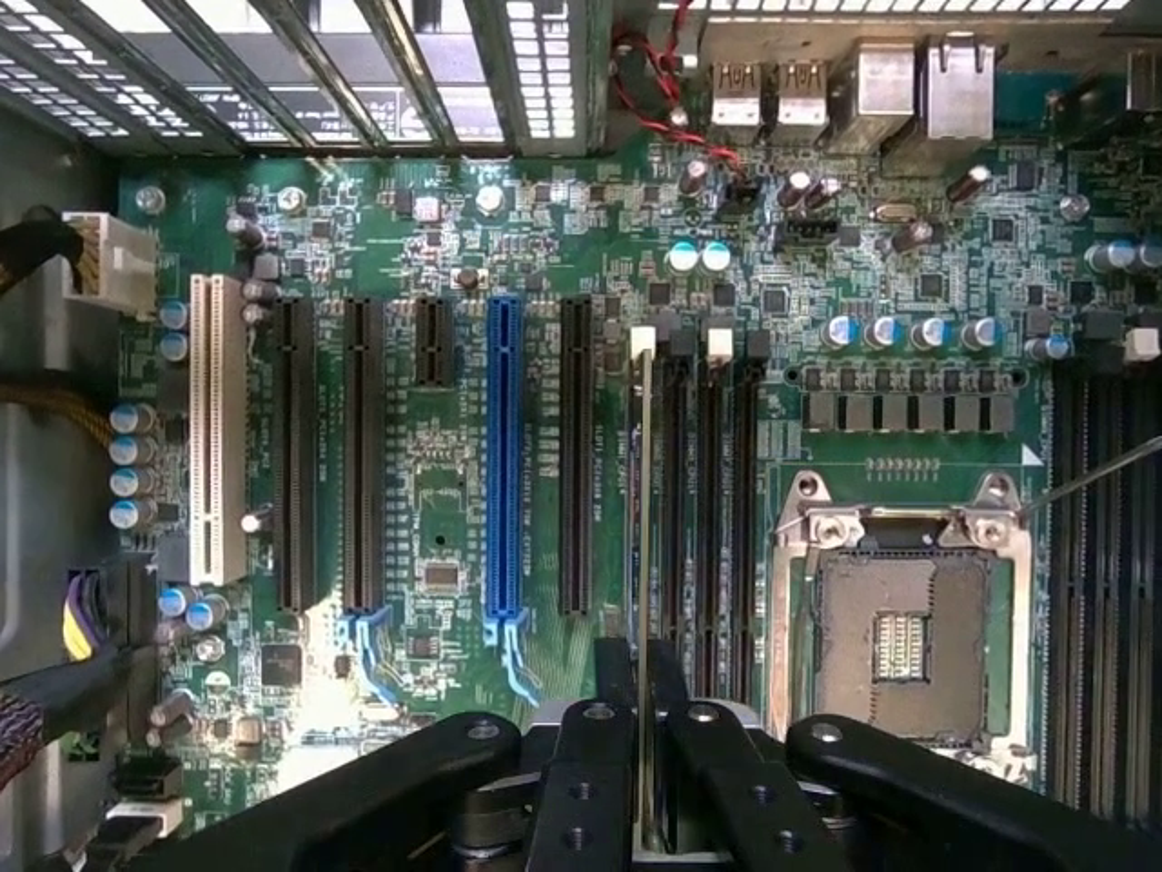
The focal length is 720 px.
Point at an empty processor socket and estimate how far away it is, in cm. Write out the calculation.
Position in the image: (901, 627)
Edge pixels: (818, 643), (984, 649)
Size in pixels = sqrt((984 - 818)**2 + (649 - 643)**2) = 166 px
Physical size ~ 4.9 cm
Distance from the camera = focal length * physical size / size in pixels = 720 * 4.9 / 166 = 21.3 cm
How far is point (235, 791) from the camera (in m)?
0.212
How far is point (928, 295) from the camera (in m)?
0.207
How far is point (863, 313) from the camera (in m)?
0.208
